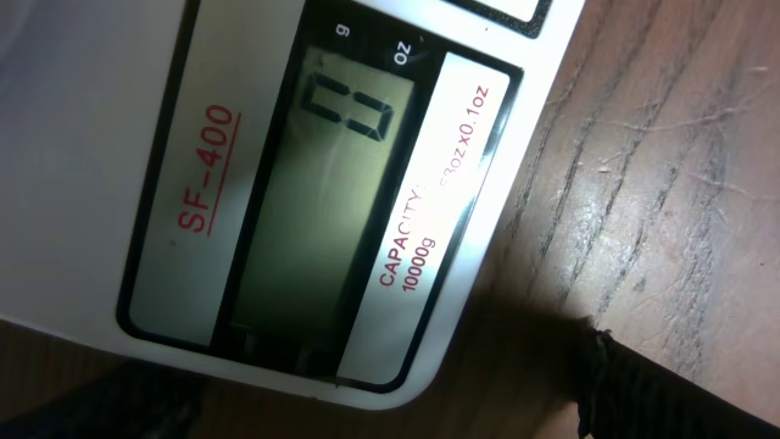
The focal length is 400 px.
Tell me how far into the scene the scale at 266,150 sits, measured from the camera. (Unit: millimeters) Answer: 68 millimeters
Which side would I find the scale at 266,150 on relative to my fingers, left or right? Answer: left
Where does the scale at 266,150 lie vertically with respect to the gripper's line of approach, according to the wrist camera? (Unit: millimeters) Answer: up 53 millimeters
